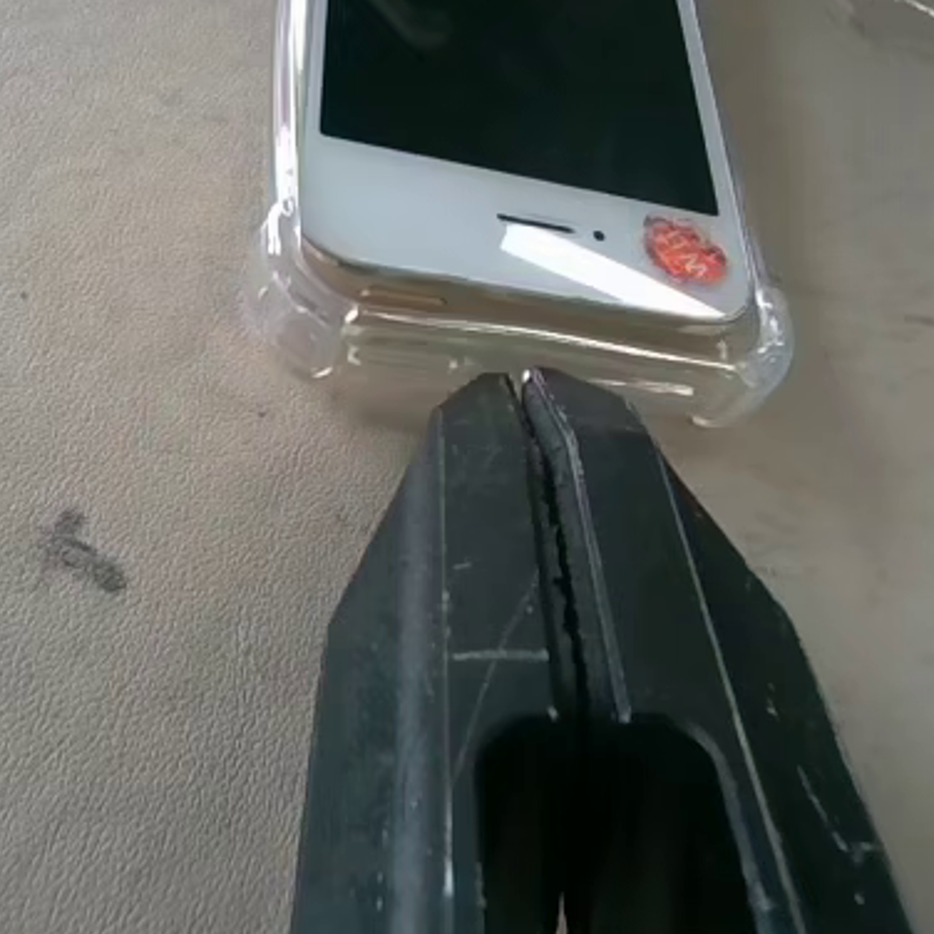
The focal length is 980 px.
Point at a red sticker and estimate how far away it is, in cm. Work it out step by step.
Pixel: (679, 247)
Edges: (646, 232), (726, 272)
Span in the image = √((726 − 646)² + (272 − 232)²) = 89 px
Actual span ≈ 1.0 cm
Distance = focal length × actual span ÷ span in the image = 980 × 1.0 ÷ 89 = 11.0 cm
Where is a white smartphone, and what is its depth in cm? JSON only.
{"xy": [507, 135], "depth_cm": 11.5}
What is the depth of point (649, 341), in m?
0.109
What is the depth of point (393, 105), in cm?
11.1
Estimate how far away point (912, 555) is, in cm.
11.2
